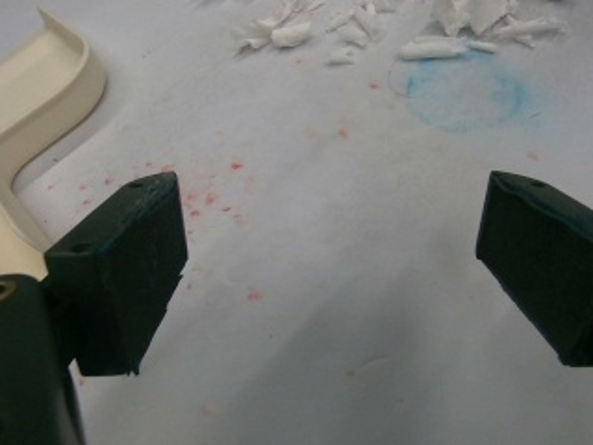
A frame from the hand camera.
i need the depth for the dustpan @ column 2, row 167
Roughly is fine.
18 cm.
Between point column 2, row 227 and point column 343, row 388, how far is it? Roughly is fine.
15 cm.
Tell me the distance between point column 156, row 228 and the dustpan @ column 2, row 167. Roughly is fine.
14 cm.
